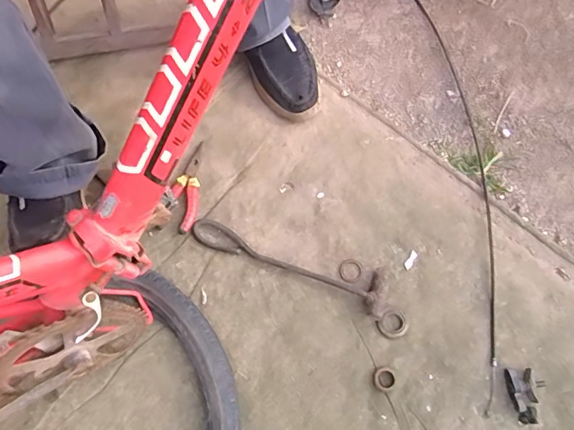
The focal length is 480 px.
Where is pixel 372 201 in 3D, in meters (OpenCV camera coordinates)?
(0.131, -0.021, 0.730)

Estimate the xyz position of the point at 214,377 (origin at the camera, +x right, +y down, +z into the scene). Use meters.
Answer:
(-0.092, 0.209, 0.616)

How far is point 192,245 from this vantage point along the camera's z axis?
70.9 centimetres

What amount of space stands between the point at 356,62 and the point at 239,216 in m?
0.349

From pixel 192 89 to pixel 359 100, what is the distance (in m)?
0.454

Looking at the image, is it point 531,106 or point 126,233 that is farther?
point 531,106

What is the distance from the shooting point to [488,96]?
2.635ft

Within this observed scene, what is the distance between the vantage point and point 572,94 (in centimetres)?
79.0

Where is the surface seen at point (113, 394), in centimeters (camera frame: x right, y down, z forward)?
(-23.2, 24.1, 64.5)

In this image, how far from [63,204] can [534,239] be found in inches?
26.39

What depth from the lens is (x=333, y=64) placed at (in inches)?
32.89

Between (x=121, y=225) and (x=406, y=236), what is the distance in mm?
417

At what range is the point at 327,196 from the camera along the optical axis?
734mm

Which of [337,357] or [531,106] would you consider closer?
[337,357]

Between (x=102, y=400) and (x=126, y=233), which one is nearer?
(x=126, y=233)

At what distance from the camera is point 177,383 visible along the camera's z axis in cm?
64.7

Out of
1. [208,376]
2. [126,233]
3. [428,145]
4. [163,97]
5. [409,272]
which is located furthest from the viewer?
[428,145]

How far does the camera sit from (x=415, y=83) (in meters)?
0.822

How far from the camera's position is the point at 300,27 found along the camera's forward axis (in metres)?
0.865

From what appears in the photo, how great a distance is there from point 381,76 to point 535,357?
0.498 meters

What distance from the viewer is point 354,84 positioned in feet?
2.697

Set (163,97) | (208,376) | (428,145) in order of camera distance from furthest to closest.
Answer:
(428,145) > (208,376) > (163,97)

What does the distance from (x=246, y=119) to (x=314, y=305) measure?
0.319 m
